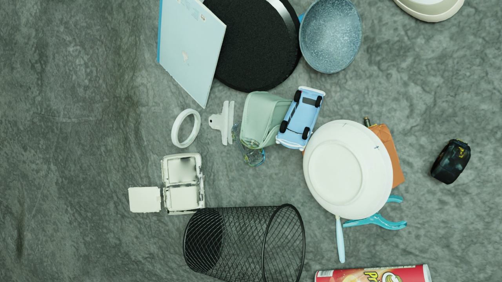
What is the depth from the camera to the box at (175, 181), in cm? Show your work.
Opposite edges: (128, 189), (204, 189)
True span across the view ≈ 18.3 cm
Apparent span = 204 - 128 = 76 px
Focal length ≈ 360 px
Depth = focal length · true span / apparent span = 360 · 18.3 / 76 = 86.7 cm
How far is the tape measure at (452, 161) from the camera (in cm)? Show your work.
Opposite edges: (464, 141), (439, 180)
True span across the view ≈ 7.8 cm
Apparent span = √((464 - 439)² + (180 - 141)²) = 46 px
Depth = focal length · true span / apparent span = 360 · 7.8 / 46 = 61.0 cm
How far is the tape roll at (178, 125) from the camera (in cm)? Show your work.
Opposite edges: (193, 109), (177, 147)
True span across the view ≈ 9.4 cm
Apparent span = √((193 - 177)² + (147 - 109)²) = 41 px
Depth = focal length · true span / apparent span = 360 · 9.4 / 41 = 82.5 cm
